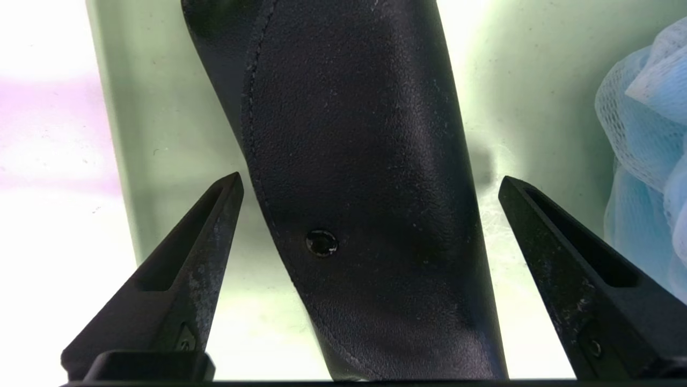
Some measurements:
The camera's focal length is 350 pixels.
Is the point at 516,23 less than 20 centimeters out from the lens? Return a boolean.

true

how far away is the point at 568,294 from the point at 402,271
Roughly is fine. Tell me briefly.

Approximately 4 centimeters.

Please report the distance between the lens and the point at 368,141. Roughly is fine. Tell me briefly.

About 10 centimeters from the camera.

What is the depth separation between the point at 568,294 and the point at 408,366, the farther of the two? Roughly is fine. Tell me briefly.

By about 3 centimeters.

